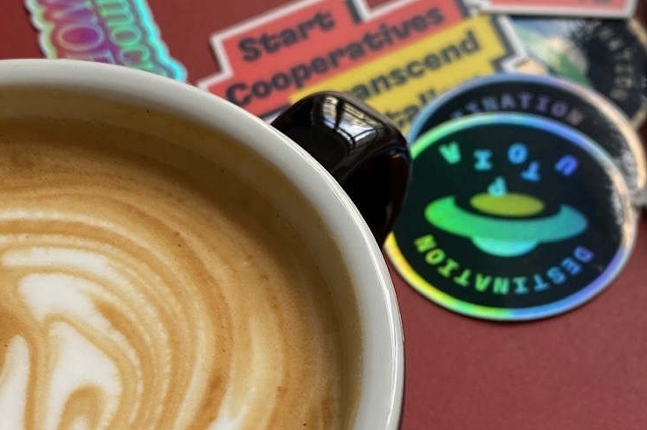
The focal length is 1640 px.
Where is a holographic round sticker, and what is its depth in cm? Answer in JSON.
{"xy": [511, 218], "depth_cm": 34.1}
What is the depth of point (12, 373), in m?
0.267
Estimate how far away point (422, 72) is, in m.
0.364
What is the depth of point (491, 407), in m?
0.320
